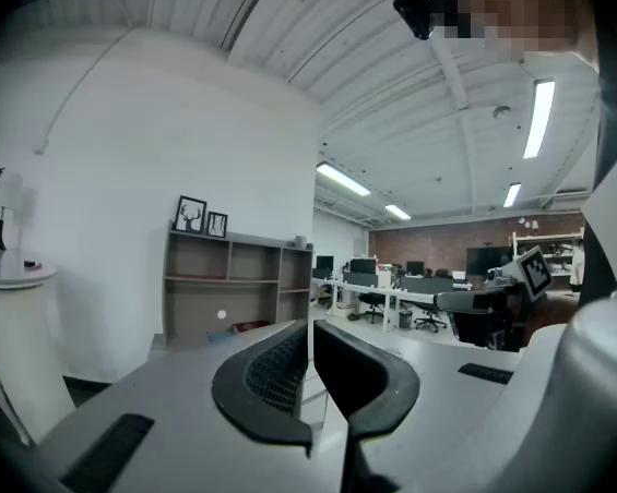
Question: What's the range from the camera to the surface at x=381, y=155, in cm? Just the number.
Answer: 230.1

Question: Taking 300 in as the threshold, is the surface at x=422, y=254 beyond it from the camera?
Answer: no

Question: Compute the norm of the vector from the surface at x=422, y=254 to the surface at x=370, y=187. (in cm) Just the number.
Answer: 286.9

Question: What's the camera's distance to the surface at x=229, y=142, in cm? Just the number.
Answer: 90.3

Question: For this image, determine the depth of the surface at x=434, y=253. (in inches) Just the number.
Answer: 169.1

